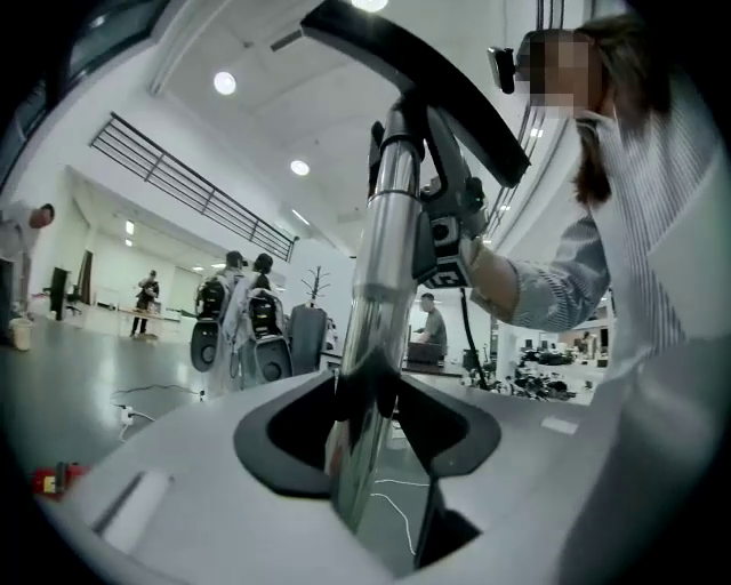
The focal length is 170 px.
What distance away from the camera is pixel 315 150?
405.6 cm

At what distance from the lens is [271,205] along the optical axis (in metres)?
5.050

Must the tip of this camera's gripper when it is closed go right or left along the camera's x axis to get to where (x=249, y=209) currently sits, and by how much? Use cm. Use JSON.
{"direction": "left", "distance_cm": 345.3}

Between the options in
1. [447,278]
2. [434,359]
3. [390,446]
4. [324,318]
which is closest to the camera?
[447,278]

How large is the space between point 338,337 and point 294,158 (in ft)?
17.826

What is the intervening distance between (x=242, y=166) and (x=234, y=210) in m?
1.466

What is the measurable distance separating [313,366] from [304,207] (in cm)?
627.5

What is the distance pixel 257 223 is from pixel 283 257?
151.3 centimetres

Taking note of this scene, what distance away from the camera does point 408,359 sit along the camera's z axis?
5.207 feet

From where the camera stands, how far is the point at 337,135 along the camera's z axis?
367.1cm

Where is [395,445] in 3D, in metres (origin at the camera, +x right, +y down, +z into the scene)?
(0.244, 1.298, 1.150)

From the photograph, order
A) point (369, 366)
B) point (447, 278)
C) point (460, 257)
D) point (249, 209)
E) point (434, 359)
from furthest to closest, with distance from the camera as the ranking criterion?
1. point (249, 209)
2. point (434, 359)
3. point (447, 278)
4. point (460, 257)
5. point (369, 366)

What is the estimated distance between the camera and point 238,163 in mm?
3568

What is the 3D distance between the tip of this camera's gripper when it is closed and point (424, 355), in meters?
1.639

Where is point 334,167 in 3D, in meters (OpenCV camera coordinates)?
(-1.014, -3.848, 4.655)

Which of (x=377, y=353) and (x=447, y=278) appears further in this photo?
(x=447, y=278)

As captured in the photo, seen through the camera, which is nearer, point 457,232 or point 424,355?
point 457,232

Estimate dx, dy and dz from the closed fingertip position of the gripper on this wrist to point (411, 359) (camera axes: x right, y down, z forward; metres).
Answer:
(0.429, 0.615, 1.469)

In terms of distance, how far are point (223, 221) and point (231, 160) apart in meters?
1.823

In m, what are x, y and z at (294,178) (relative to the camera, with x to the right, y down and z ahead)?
(-2.421, -3.743, 4.918)

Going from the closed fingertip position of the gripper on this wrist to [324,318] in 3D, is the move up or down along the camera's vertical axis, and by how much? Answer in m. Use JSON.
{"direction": "down", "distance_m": 0.293}

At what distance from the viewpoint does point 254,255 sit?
4.475 m

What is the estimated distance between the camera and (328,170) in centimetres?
476.1

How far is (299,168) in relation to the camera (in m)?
4.243

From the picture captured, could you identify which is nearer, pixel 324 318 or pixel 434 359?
pixel 434 359

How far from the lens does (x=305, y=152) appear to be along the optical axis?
4.097m

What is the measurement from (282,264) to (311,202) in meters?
2.615
